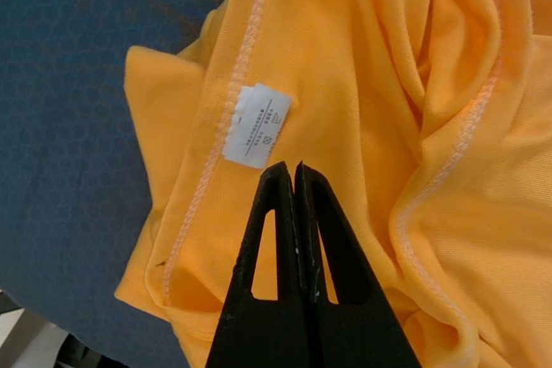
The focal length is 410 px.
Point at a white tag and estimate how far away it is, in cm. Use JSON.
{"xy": [261, 109], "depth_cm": 15.0}
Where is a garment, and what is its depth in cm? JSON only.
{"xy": [463, 70], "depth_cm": 14.5}
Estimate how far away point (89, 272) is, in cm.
23.5
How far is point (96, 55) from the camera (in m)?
0.20
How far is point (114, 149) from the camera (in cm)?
21.1
